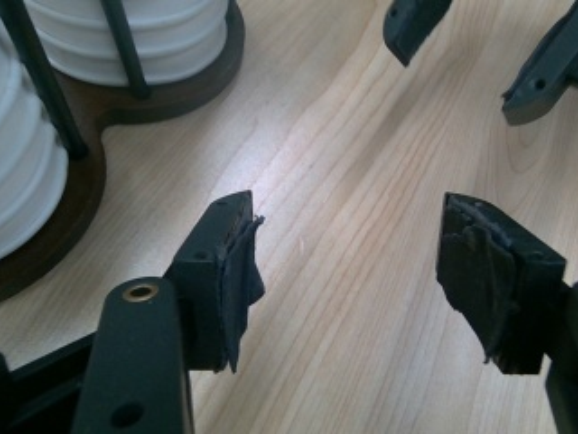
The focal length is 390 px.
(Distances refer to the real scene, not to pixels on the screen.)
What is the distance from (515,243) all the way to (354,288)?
9.6 cm

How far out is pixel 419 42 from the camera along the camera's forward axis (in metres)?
0.158

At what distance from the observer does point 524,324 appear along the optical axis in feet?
0.226

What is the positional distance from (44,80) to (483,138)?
20.4 centimetres

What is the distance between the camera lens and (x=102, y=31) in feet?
0.475

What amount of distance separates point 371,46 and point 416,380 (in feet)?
0.600

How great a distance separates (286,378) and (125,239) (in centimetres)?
8.1

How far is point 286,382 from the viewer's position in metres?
0.143

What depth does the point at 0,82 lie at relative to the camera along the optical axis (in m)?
0.106

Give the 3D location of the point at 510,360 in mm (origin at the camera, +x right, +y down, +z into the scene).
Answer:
(42, 27, 72)

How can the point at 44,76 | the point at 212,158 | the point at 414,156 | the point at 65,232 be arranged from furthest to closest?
the point at 414,156 > the point at 212,158 > the point at 65,232 > the point at 44,76

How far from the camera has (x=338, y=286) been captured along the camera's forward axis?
0.162 m

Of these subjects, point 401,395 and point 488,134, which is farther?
point 488,134

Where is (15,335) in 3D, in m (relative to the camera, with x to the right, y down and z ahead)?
(-0.092, 0.040, 0.135)

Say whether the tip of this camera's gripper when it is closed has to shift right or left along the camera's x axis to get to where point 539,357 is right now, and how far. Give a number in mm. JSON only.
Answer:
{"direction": "right", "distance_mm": 32}

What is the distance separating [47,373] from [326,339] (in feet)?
0.341

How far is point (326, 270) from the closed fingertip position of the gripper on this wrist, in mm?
54

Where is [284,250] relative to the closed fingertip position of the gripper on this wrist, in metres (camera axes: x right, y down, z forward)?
(-0.018, 0.008, 0.053)

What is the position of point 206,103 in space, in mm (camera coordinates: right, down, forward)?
(-39, -54, 190)

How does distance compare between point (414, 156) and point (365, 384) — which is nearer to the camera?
point (365, 384)

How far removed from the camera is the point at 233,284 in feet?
0.274

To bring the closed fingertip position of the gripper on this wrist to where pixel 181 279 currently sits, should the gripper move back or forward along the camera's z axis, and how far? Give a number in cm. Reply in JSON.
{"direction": "back", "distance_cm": 3.8}

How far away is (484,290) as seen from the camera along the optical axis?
78 mm

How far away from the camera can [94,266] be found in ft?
0.490

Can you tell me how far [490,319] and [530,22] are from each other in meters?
0.284

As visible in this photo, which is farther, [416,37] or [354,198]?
[354,198]

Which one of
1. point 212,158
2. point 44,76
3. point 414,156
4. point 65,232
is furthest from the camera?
point 414,156
